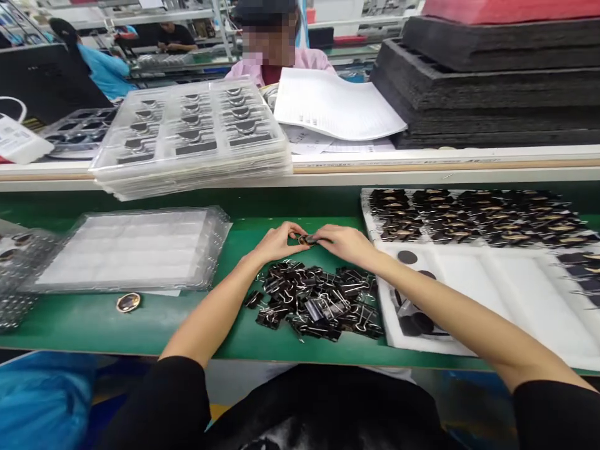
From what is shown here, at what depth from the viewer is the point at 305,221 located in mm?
531

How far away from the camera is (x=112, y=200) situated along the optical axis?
0.475 m

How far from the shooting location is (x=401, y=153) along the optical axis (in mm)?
315

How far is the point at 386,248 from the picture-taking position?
1.437 ft

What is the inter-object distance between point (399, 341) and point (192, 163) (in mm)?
451

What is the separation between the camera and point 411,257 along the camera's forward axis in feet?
1.440

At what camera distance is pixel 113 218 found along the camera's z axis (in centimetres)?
46.4

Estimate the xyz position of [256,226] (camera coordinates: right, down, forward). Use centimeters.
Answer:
(-12.3, 0.5, 53.7)

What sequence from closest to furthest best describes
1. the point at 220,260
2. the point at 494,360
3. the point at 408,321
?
the point at 494,360 < the point at 408,321 < the point at 220,260

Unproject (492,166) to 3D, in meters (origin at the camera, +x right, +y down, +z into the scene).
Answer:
(0.273, -0.109, 0.304)

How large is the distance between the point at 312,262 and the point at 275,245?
0.333 feet

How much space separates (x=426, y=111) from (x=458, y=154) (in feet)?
0.314

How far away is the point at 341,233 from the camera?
367mm

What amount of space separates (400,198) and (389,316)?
0.346 meters

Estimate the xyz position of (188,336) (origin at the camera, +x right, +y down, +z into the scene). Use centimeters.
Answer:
(-16.9, 22.3, 28.1)

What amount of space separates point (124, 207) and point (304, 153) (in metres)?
0.508

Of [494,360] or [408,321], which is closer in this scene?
[494,360]

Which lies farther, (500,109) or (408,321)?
(408,321)

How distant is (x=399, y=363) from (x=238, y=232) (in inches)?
18.80

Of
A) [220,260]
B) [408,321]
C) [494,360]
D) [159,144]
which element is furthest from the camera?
[220,260]

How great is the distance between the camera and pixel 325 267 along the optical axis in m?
0.443

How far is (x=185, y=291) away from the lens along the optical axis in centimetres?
39.9
